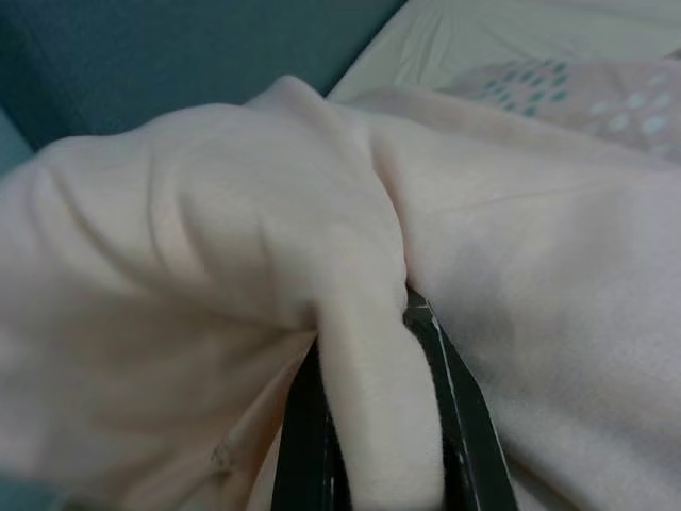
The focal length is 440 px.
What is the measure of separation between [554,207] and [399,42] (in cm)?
85.6

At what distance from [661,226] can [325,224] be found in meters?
0.07

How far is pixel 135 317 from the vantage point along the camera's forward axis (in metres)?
0.11

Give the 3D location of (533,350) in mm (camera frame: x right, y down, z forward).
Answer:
(37, 19, 83)

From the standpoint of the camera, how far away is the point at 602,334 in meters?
0.08

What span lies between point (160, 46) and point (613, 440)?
38.2 centimetres

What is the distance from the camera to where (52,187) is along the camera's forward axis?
0.10 metres

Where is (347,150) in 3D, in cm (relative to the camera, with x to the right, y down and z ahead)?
(0.1, -2.8, 11.5)

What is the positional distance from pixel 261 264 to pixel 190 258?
0.02 m

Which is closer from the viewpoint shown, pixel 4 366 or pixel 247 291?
pixel 247 291

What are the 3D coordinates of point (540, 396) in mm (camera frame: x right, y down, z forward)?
(37, 27, 81)

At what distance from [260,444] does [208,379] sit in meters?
0.02

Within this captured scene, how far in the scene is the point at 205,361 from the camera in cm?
11.4

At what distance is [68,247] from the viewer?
3.96 inches

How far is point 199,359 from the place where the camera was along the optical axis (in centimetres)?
11.4

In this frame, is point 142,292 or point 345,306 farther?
point 142,292

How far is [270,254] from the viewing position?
77 millimetres

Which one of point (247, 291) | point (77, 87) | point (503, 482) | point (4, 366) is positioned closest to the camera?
point (503, 482)

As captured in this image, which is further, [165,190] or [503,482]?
[165,190]

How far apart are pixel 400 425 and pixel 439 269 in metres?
0.04

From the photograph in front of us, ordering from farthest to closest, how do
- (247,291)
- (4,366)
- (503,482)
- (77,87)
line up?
(77,87) → (4,366) → (247,291) → (503,482)

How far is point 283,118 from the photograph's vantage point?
0.12 m

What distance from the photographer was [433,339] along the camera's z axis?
7.8 centimetres
